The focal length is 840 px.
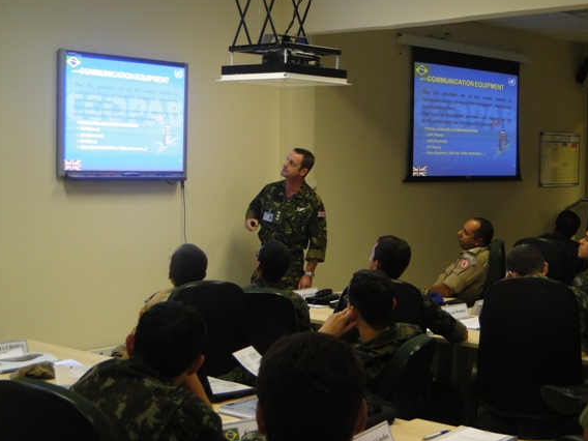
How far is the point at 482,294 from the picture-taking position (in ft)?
17.7

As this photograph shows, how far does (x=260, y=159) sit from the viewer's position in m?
6.77

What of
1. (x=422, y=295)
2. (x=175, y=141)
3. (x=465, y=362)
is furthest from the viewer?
(x=175, y=141)

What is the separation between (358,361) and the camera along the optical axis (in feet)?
4.94

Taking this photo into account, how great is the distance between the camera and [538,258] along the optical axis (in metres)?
4.00

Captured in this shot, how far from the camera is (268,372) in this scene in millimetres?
1458

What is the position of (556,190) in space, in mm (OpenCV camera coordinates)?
(3152, -354, 10006)

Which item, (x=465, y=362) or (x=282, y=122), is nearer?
(x=465, y=362)

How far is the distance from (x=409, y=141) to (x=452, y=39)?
118 cm

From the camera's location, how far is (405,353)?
9.44 feet

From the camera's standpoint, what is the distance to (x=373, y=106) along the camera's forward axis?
7457mm

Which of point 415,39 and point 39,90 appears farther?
point 415,39

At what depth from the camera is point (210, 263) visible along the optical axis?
6.44m

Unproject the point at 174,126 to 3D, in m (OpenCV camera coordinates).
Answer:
(-0.86, -0.68, 6.05)

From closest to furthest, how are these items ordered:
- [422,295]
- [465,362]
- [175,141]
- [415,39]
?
[422,295], [465,362], [175,141], [415,39]

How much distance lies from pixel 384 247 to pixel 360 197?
129 inches

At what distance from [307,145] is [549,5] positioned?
2245 mm

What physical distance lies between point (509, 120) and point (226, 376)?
6385 mm

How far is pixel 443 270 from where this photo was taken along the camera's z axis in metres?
8.40

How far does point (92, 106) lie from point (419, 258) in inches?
148

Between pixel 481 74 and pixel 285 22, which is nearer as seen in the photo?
pixel 285 22

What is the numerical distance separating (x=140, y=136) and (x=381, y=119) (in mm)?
2564

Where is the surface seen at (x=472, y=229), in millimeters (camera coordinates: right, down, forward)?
(1172, 58, 5478)
